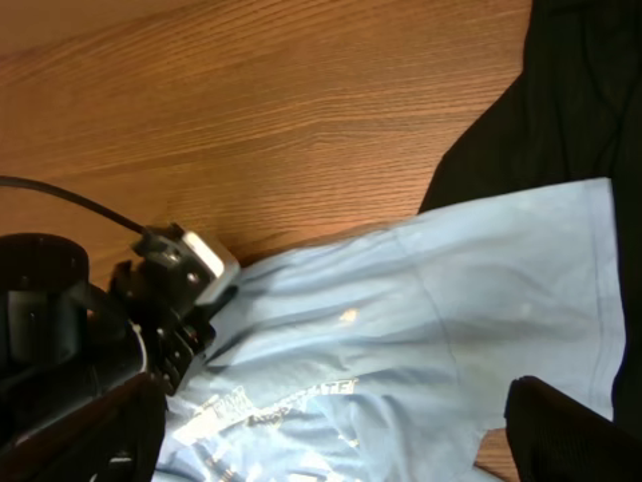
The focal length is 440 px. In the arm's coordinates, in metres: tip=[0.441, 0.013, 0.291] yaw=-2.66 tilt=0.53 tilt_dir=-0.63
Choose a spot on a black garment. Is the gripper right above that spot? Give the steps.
Black garment: pixel (630, 106)
Where the gripper would land: (421, 294)
Error right in the image: about 0.166 m
Error up in the image: about 0.153 m
Image right, in the arm's axes = (cos(yaw), sin(yaw)) = (cos(-2.66), sin(-2.66)) = (-0.886, -0.463)
Image up, in the arm's axes = (-sin(yaw), cos(yaw)) = (0.463, -0.886)
Move = error right * image right + error up * image up = 0.166 * (-0.886, -0.463) + 0.153 * (0.463, -0.886) = (-0.076, -0.212) m
Target = tip + move = (0.441, 0.013) + (-0.076, -0.212) = (0.365, -0.199) m
Distance to move = sqrt((-0.076)^2 + (-0.212)^2) = 0.225 m
Lined up (within 0.02 m)? 0.225 >= 0.02, so no
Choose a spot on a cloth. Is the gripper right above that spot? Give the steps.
Cloth: pixel (384, 327)
Where the gripper would land: (421, 294)
Error right in the image: about -0.033 m
Error up in the image: about -0.031 m
Image right, in the arm's axes = (cos(yaw), sin(yaw)) = (cos(-2.66), sin(-2.66)) = (-0.886, -0.463)
Image up, in the arm's axes = (-sin(yaw), cos(yaw)) = (0.463, -0.886)
Move = error right * image right + error up * image up = -0.033 * (-0.886, -0.463) + (-0.031) * (0.463, -0.886) = (0.015, 0.043) m
Target = tip + move = (0.441, 0.013) + (0.015, 0.043) = (0.456, 0.056) m
Distance to move = sqrt(0.015^2 + 0.043^2) = 0.046 m
Lined up (within 0.02 m)? 0.046 >= 0.02, so no
